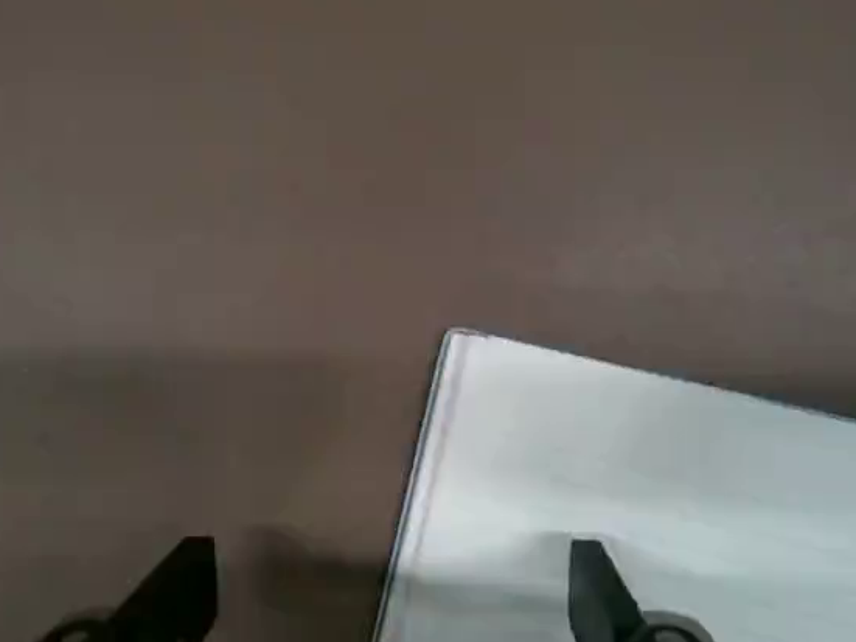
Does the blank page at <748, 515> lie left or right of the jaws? right
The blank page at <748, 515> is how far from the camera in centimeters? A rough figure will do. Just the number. 15
